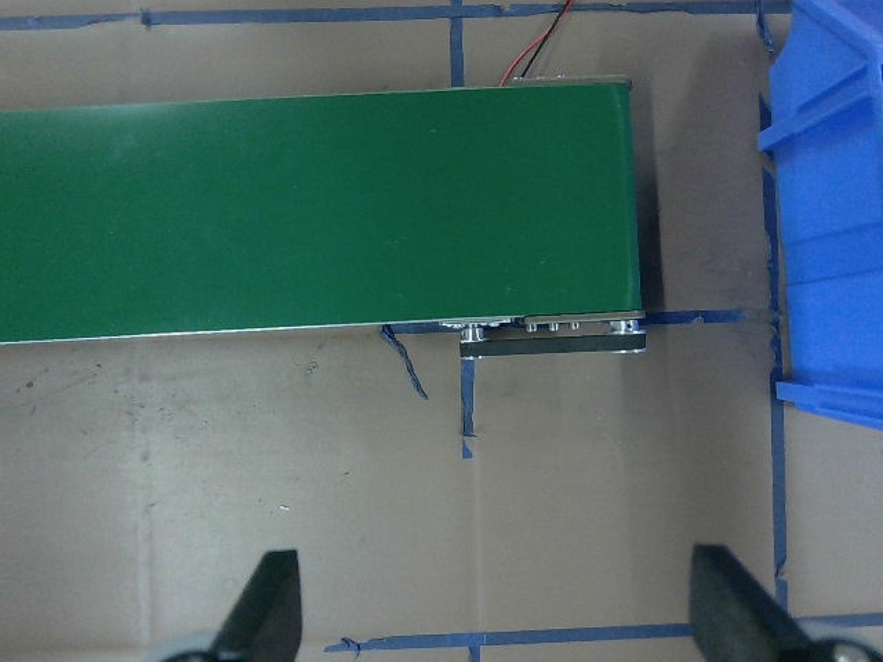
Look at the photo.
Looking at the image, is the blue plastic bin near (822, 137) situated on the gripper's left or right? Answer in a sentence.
Aligning the TCP with the blue plastic bin requires a shift to the right.
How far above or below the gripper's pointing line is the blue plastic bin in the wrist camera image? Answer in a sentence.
Viewed through the wrist-mounted camera, the blue plastic bin is displaced vertically from the gripper's boresight by 15.6 centimetres up.
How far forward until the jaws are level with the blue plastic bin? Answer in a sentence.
The remaining forward travel before the fingers are even with the blue plastic bin is 28.1 centimetres.
